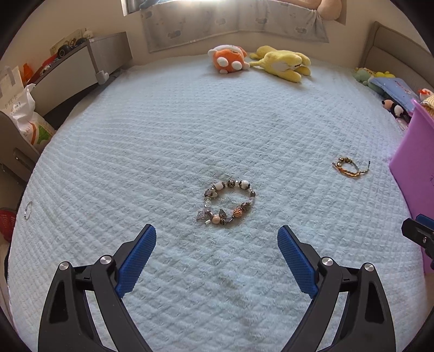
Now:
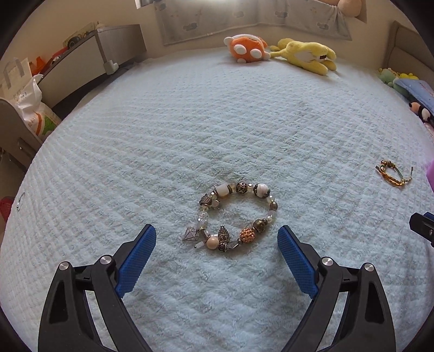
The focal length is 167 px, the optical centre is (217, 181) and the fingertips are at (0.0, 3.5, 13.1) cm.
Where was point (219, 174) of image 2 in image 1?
[215, 175]
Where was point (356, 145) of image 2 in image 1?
[317, 147]
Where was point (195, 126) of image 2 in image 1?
[192, 139]
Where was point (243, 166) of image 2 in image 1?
[231, 169]
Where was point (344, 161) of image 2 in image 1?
[305, 161]
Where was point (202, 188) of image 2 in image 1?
[204, 185]
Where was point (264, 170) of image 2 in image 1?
[245, 171]
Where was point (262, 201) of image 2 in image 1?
[245, 191]
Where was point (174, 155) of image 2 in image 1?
[180, 163]
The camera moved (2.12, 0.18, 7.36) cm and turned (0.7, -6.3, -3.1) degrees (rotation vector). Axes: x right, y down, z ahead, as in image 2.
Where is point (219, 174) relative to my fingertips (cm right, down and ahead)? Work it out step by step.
In image 1: (215, 175)
Lens distortion: small
Without the rotation = (215, 175) rotated by (-0.7, 6.3, 3.1) degrees = (234, 177)
Disparity in x = 234 − 219 = 15 px
Pixels from centre = 234 − 217 = 17 px
Depth = (focal length × move right − pixels from centre × move ahead) ÷ disparity = (167 × 2.12 − 17 × 7.36) ÷ 15 = (354.04 − 125.12) ÷ 15 = 228.92 ÷ 15 = 15.3 cm
Right of the camera = (x − centre x) × depth ÷ focal length = (219 − 217) × 15.3 ÷ 167 = 0.2 cm
Down from the camera = (y − centre y) × depth ÷ focal length = (174 − 181) × 15.3 ÷ 167 = -0.6 cm
Offset = (right, down, depth) − fingertips = (0.2, -0.6, 15.3) − (0.0, 3.5, 13.1) = (0.2, -4.1, 2.2) cm
Between the fingers? no
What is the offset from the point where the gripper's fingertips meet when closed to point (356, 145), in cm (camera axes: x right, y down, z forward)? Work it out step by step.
In image 1: (317, 147)
Lens distortion: too large to triangulate
Estimated depth ≈ 16.7 cm
Right of the camera ≈ 19.3 cm
Down from the camera ≈ -5.0 cm
Offset = (right, down, depth) − fingertips = (19.3, -5.0, 16.7) − (0.0, 3.5, 13.1) = (19.3, -8.5, 3.6) cm
Between the fingers? no
